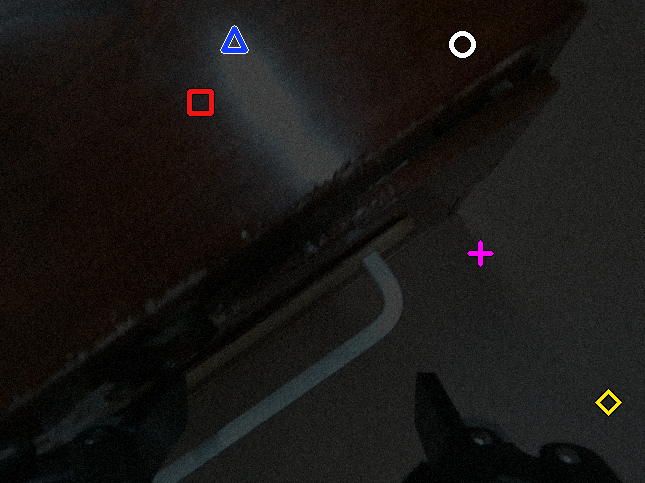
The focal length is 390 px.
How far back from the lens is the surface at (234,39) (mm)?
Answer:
128 mm.
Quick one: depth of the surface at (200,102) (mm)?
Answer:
124 mm.
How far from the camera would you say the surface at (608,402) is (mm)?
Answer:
276 mm.
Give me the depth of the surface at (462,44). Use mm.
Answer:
117 mm.
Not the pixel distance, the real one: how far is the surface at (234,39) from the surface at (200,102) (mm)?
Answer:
25 mm.
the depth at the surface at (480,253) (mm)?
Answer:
311 mm.
